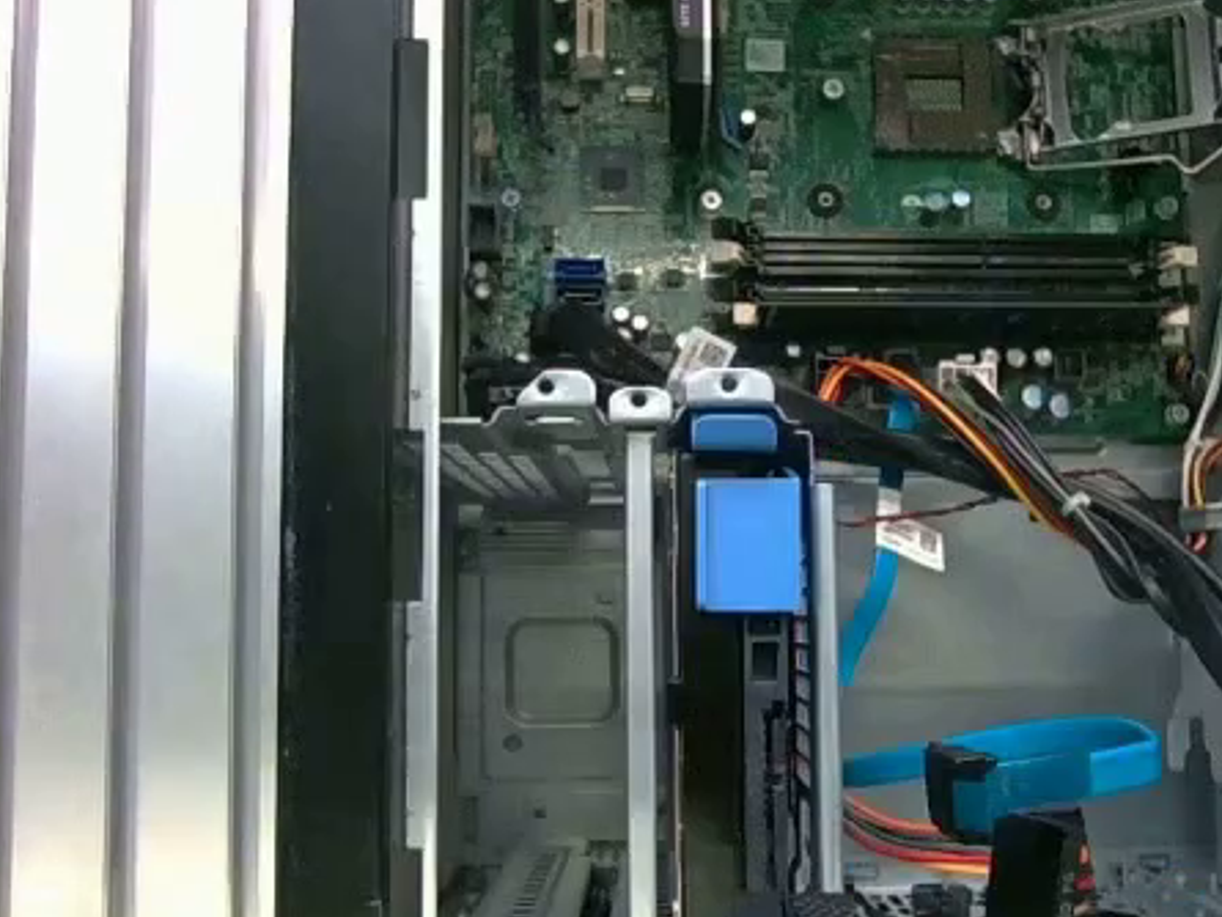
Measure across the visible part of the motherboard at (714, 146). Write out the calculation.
Actual span: about 23.0 cm
Opposite edges: (468, 146), (1151, 146)
Apparent span = 1151 - 468 = 683 px
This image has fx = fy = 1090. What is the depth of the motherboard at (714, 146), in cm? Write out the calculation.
Distance = focal length * actual span / apparent span = 1090 * 23.0 / 683 = 36.7 cm
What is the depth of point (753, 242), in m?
0.35
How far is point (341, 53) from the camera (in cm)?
20.1
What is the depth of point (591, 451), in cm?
26.0
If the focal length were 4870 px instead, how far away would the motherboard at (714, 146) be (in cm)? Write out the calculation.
Distance = focal length * actual span / apparent span = 4870 * 23.0 / 683 = 164.0 cm
